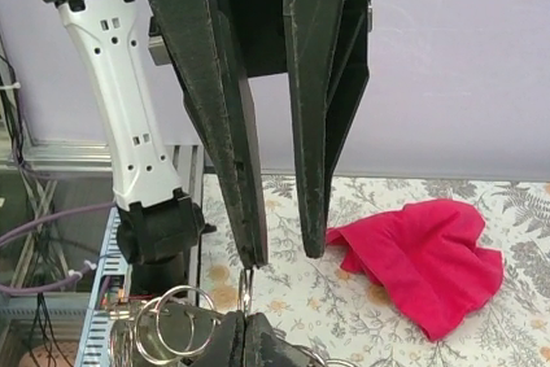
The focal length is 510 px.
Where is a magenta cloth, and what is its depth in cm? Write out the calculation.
Pixel: (420, 261)
Endpoints: (383, 212), (480, 309)
Size in pixels = √((480 - 383)² + (309 - 212)²) = 137 px
Actual size ≈ 16.8 cm
Distance = focal length × actual size / size in pixels = 510 × 16.8 / 137 = 62.5 cm
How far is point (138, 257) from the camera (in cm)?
54.5
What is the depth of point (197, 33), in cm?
12.9
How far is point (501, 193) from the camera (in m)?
0.815
